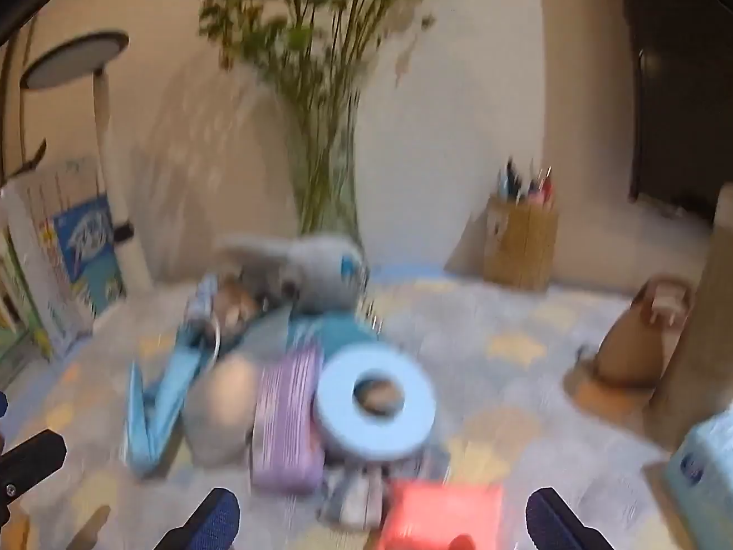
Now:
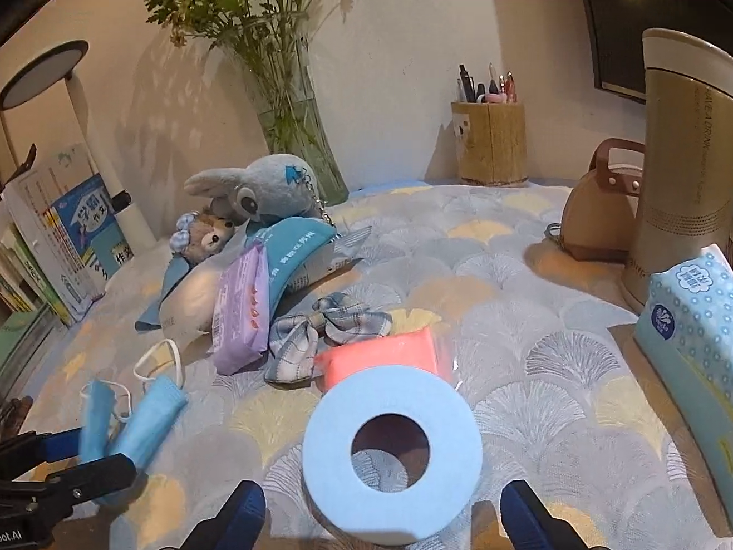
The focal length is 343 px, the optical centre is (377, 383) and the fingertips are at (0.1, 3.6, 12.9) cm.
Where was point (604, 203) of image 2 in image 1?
[643, 339]
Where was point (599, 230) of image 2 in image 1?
[633, 364]
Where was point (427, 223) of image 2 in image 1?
[462, 330]
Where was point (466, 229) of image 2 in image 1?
[504, 345]
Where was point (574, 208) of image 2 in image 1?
[614, 341]
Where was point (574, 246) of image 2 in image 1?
[608, 377]
